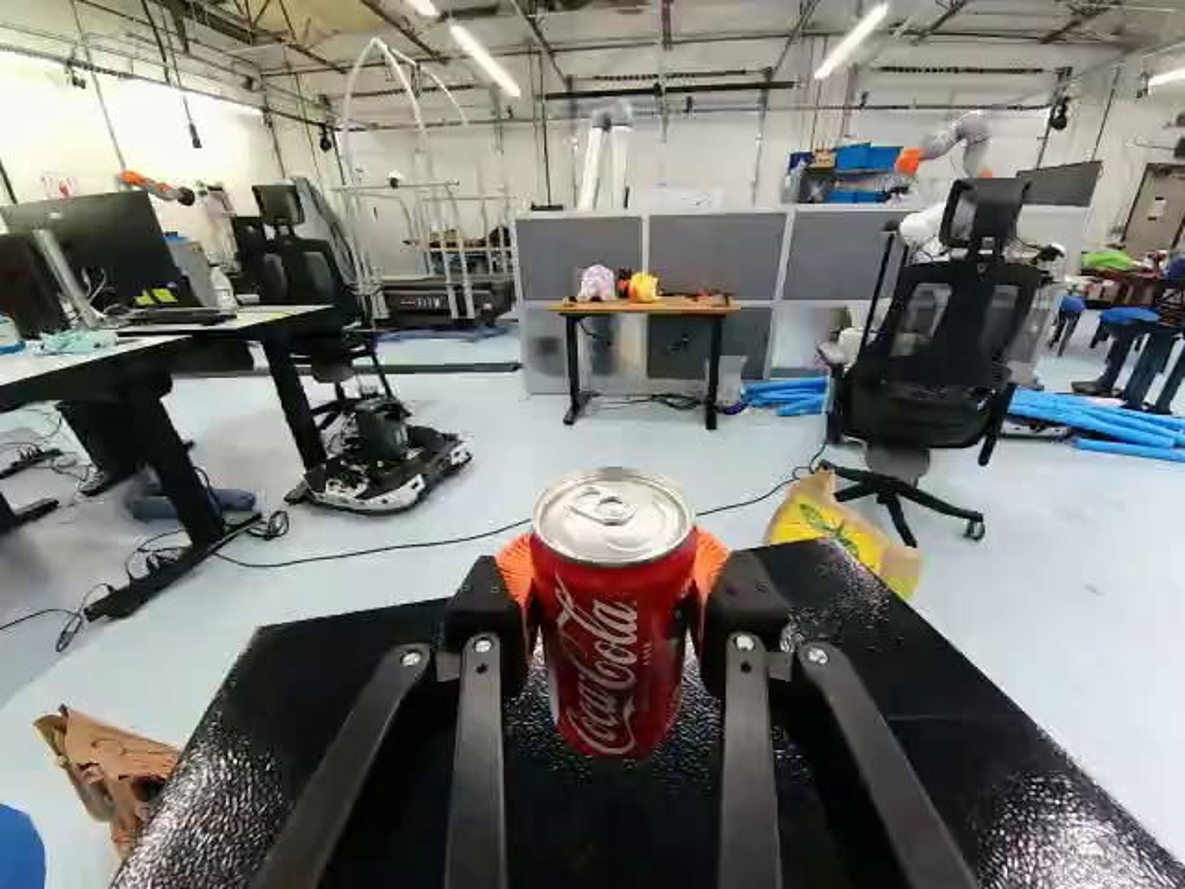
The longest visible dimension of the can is 0.119m.
